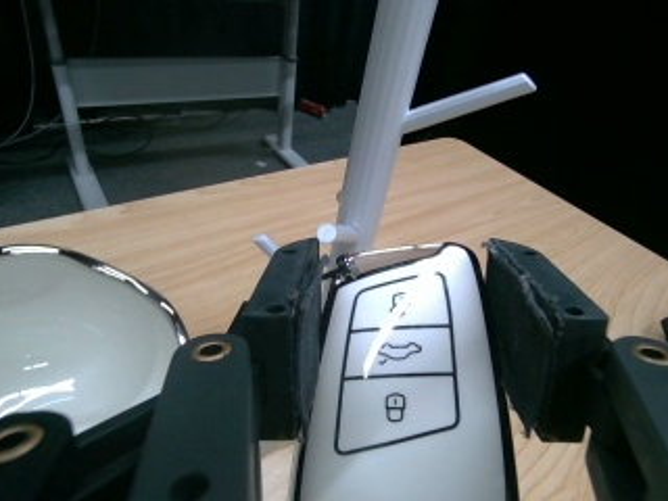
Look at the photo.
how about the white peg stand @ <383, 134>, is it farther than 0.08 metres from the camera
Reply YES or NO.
YES.
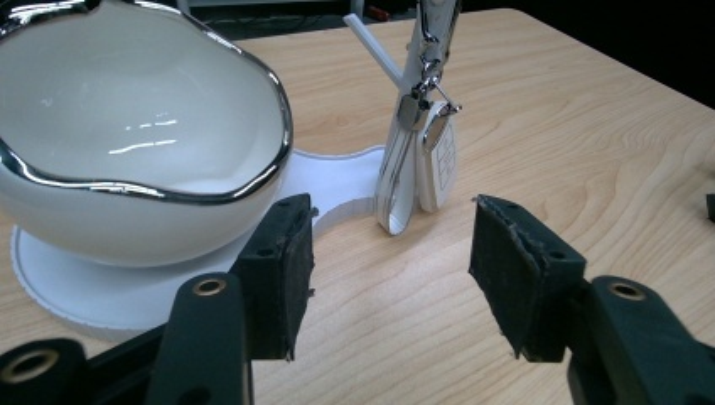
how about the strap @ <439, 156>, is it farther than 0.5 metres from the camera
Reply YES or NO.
NO.
